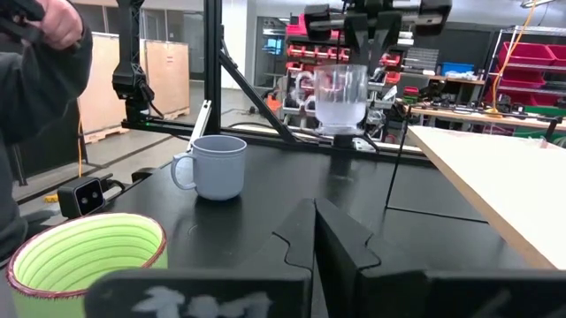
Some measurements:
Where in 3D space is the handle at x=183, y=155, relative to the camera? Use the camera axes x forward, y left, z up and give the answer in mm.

454, 160, 7

